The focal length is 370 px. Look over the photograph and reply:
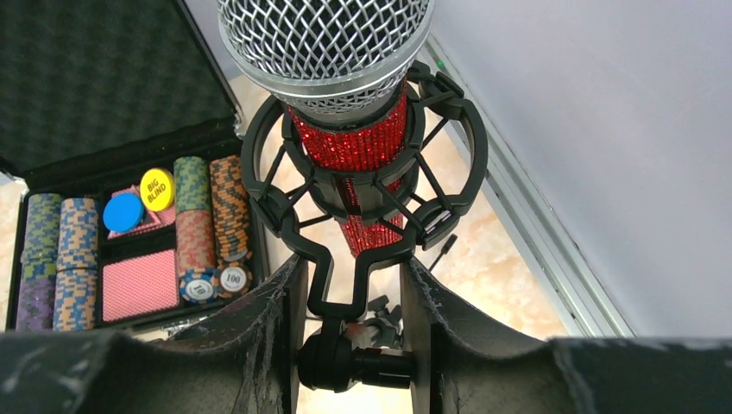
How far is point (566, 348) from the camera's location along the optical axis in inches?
1.40

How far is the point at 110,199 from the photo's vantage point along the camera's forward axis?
46.8 centimetres

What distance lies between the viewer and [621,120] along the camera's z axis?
0.913ft

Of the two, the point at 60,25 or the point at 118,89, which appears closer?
the point at 60,25

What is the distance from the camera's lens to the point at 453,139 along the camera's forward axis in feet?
1.483

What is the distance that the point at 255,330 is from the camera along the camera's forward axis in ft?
0.245

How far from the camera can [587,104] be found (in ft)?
0.999

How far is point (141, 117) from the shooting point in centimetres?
43.3

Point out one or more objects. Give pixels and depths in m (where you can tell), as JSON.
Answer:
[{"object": "red mic", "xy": [349, 142], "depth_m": 0.114}, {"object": "ring mount", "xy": [269, 210]}]

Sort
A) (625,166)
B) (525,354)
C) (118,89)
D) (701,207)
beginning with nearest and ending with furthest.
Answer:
(525,354) < (701,207) < (625,166) < (118,89)

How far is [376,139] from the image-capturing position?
0.115m

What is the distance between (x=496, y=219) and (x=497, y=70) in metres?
0.166

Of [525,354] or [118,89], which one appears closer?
[525,354]

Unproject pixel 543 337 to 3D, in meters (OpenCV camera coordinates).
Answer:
(0.178, 0.129, 0.372)

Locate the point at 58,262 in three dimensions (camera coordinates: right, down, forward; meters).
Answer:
(-0.347, 0.060, 0.415)

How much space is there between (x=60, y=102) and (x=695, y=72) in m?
0.560

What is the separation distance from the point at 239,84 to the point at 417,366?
1.598 ft

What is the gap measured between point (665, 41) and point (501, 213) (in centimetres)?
22.9
